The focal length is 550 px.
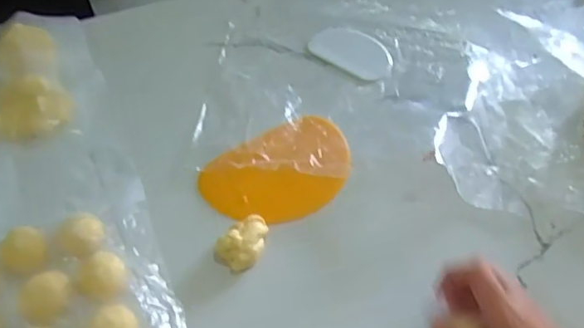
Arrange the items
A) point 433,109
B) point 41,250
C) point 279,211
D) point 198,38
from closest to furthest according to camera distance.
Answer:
1. point 41,250
2. point 279,211
3. point 433,109
4. point 198,38

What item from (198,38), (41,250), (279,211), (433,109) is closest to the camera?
(41,250)

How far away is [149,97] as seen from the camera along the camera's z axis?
570 millimetres

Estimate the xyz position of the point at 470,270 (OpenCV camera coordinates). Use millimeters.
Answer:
(132, 78, 411)

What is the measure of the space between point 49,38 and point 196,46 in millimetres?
156

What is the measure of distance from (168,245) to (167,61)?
0.224m

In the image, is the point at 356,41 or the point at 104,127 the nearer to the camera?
the point at 104,127

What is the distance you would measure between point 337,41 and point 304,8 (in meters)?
0.076

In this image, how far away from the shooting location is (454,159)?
20.23 inches

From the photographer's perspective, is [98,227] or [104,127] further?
[104,127]

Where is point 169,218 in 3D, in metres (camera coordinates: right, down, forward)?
(-0.109, 0.049, 0.489)

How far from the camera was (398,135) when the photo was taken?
1.782 ft

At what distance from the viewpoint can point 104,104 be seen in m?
0.555

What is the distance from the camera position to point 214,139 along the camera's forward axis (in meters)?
0.547

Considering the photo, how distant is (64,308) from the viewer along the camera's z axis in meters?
0.413

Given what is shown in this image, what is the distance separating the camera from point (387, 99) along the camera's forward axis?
23.36 inches

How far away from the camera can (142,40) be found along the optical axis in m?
0.616

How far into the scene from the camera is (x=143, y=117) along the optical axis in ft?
1.822

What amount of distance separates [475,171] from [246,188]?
0.716ft

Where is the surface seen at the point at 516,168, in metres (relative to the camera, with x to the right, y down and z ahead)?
(0.216, 0.005, 0.540)

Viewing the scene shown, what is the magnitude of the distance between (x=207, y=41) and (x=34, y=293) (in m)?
0.338

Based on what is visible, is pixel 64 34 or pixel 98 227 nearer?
pixel 98 227

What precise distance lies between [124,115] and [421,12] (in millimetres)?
380
